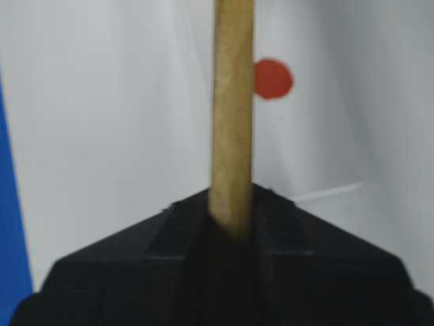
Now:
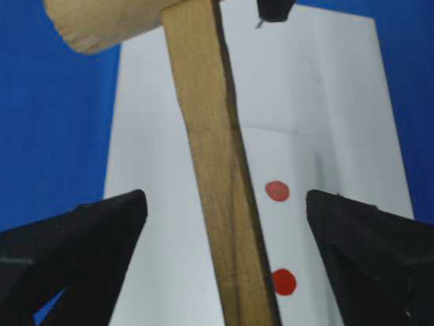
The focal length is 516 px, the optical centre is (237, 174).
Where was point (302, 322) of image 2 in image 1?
[269, 12]
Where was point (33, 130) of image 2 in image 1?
out of view
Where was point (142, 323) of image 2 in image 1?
[67, 70]
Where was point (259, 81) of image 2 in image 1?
out of view
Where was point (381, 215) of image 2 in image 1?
on the gripper
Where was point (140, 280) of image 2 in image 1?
[52, 22]
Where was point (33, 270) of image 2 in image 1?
on the gripper
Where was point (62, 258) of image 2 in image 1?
on the gripper
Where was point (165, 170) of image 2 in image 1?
out of view
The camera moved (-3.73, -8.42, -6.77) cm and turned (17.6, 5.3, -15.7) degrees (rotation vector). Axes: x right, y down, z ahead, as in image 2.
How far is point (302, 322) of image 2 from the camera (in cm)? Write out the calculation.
Match in image 1: (269, 12)
Lens distortion: small
Corrected for the turn = (269, 12) rotated by (-17.6, -5.3, 15.7) degrees = (241, 182)
Disparity in y = 182 − 322 = -140 px
Pixels from centre = 182 − 174 = 8 px
Depth = (focal length × move down − pixels from centre × move ahead) / disparity = (516 × (-8.42) − 8 × (-6.77)) / (-140) = (-4344.72 − (-54.16)) / (-140) = -4290.56 / (-140) = 30.6 cm
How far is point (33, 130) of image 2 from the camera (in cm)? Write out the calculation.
Match in image 1: out of view, so can't triangulate
Depth by eye ≈ 34.6 cm
